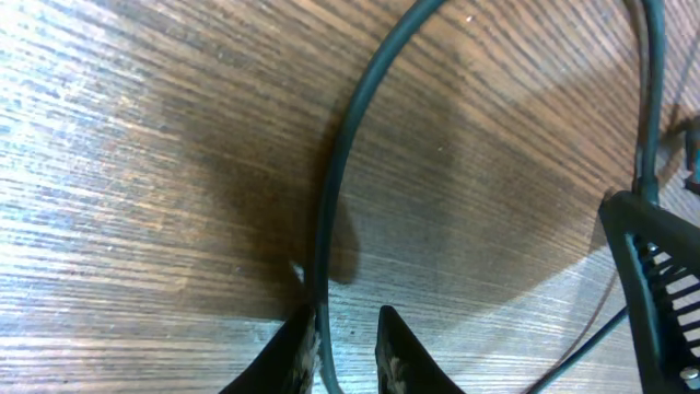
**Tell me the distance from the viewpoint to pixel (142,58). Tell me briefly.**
Pixel (142,58) is at a depth of 0.061 m.

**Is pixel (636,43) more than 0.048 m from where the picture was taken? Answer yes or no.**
Yes

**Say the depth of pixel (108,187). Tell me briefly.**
The z-distance from the camera to pixel (108,187) is 0.067 m.

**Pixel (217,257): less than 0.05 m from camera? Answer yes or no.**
No

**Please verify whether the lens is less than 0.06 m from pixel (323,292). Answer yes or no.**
No

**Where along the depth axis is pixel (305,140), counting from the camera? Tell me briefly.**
The image puts pixel (305,140) at a depth of 0.080 m.

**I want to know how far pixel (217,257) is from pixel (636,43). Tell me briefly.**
The distance of pixel (217,257) from pixel (636,43) is about 0.141 m.

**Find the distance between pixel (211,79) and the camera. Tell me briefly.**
The image puts pixel (211,79) at a depth of 0.067 m.

